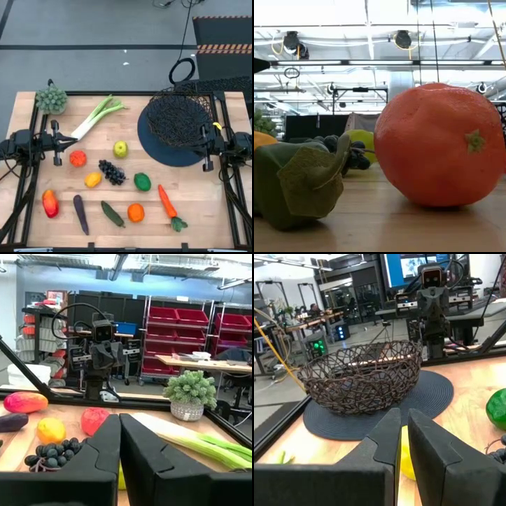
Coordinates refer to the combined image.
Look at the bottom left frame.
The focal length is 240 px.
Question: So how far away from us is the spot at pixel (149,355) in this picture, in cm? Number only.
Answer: 423.3

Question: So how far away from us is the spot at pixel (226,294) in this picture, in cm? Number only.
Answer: 566.0

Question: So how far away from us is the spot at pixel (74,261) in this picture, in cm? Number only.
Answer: 508.2

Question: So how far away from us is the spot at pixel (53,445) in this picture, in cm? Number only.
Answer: 40.1

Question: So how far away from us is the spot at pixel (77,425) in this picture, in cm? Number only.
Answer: 59.7

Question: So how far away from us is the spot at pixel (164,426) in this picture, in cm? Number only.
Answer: 56.7

